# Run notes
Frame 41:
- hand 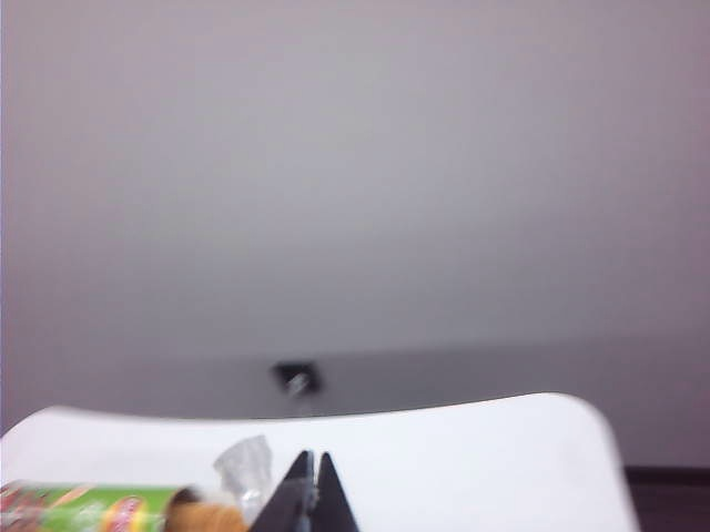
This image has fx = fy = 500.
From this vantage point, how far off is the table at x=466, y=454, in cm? 48.4 cm
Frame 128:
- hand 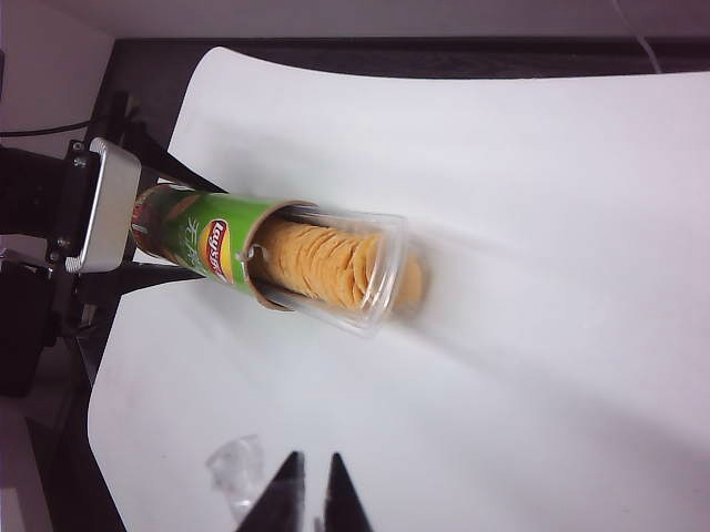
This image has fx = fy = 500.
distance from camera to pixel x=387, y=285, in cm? 25.0 cm
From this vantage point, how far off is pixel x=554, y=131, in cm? 24.8 cm
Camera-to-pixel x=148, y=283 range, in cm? 37.8 cm
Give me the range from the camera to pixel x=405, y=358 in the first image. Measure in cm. 97.3 cm
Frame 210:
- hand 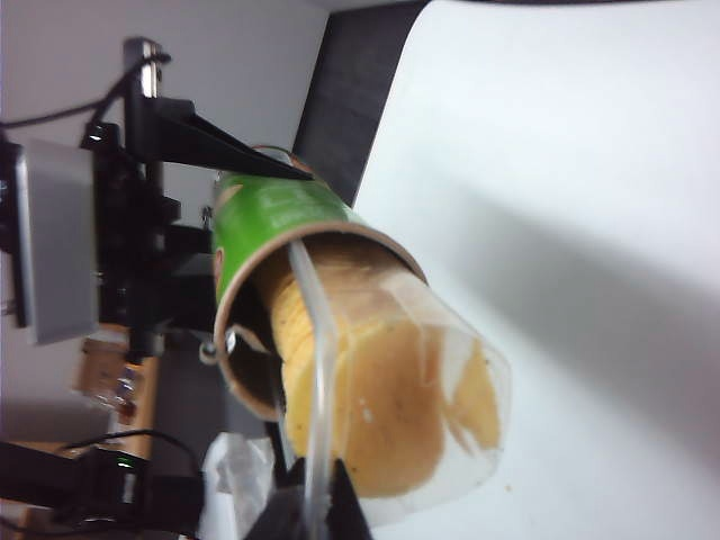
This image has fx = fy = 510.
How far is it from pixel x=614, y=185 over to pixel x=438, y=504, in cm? 23.0 cm
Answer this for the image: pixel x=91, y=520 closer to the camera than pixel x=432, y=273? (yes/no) No
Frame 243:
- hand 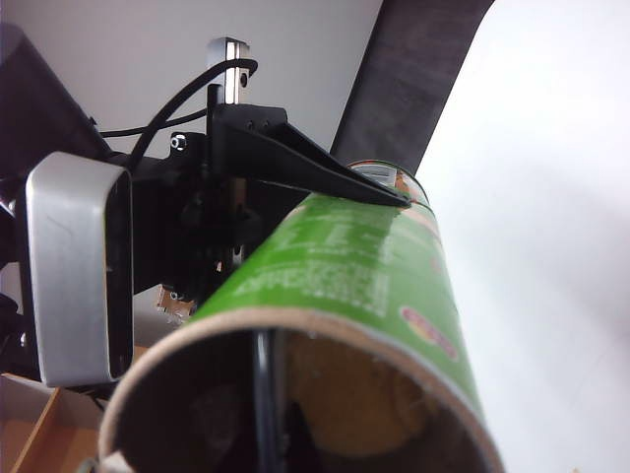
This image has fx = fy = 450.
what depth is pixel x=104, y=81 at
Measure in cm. 268.5 cm
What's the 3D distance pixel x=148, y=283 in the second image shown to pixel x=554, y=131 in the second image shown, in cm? 29.5 cm
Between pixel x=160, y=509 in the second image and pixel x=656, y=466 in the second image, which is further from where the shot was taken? Pixel x=160, y=509 in the second image
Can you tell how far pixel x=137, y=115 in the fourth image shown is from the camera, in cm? 280.5 cm
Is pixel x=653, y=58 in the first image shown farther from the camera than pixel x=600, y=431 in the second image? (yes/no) Yes
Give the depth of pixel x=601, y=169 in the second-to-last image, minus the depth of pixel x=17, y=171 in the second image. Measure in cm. -4.4 cm
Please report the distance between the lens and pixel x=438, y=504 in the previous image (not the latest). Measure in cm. 34.3 cm
